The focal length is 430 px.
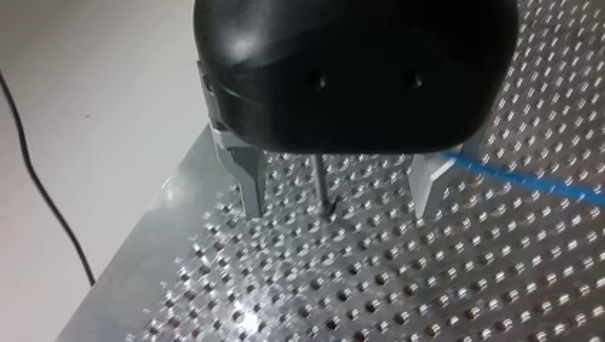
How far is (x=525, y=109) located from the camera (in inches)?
14.20

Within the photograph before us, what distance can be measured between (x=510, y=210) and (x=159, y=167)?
0.294 m

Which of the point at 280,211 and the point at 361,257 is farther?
the point at 280,211

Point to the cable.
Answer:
[527, 183]

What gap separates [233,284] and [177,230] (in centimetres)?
6.7

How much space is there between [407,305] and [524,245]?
0.303ft

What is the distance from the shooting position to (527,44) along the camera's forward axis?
40.1 cm

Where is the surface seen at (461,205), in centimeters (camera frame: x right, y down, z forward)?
(11.4, 1.6, 32.2)

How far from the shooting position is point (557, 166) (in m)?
0.329

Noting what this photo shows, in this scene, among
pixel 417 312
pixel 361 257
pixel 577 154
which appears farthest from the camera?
pixel 577 154

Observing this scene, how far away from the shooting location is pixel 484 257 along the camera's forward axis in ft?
0.982

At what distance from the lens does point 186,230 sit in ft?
1.117

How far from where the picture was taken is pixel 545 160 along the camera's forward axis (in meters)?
0.334

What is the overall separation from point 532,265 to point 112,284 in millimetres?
299

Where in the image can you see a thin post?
[323,183]

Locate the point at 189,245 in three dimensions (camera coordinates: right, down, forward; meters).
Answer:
(-0.091, 0.047, 0.333)

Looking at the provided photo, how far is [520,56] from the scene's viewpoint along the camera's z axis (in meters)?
0.394

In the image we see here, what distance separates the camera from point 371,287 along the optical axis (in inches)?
11.77

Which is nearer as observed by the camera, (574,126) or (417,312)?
(417,312)
